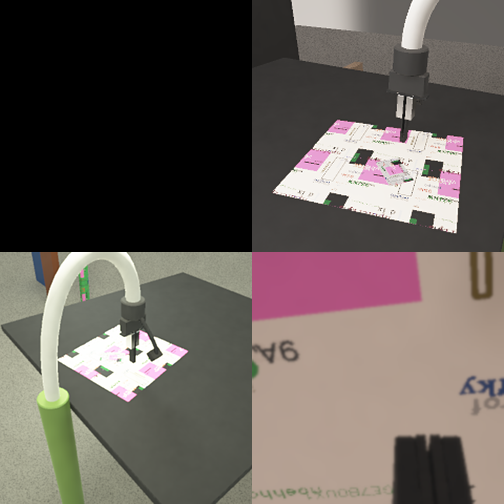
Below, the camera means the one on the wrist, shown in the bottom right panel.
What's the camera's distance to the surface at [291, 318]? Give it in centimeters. About 10.4 centimeters
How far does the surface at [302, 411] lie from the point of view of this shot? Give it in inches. About 4.8 inches
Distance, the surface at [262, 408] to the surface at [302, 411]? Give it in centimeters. About 1.0 centimeters
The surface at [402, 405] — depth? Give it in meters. About 0.120 meters
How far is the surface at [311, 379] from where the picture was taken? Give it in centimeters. About 11.5 centimeters
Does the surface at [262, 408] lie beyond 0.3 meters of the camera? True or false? False
